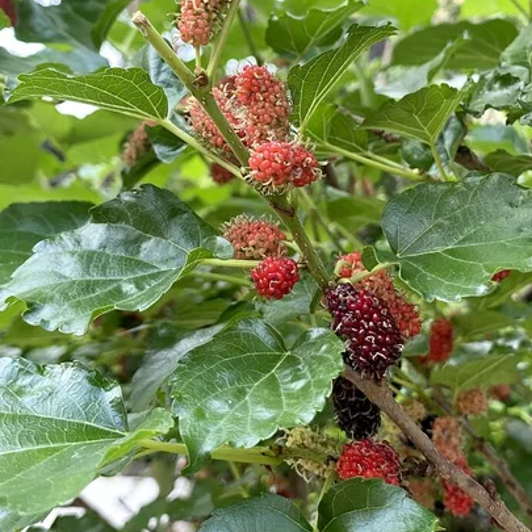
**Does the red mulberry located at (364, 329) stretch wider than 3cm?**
nope

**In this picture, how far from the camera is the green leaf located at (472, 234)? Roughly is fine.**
34cm, roughly.

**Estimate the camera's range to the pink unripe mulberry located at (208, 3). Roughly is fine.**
32cm from the camera.

